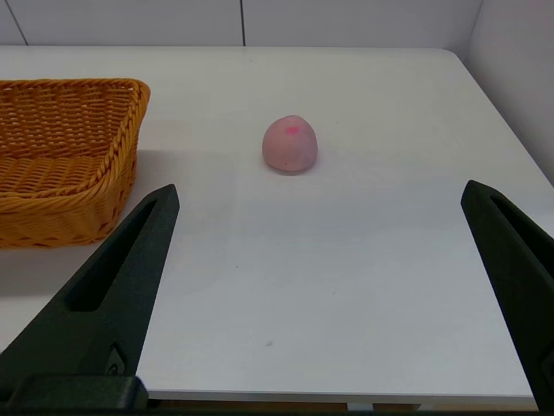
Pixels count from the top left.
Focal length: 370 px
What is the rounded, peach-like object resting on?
On the table
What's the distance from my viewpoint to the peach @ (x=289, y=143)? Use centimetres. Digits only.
37.5
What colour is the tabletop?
The tabletop is white.
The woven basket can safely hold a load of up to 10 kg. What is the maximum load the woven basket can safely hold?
10 kg
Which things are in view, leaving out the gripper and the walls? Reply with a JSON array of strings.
["woven basket", "pink peach-like object", "table"]
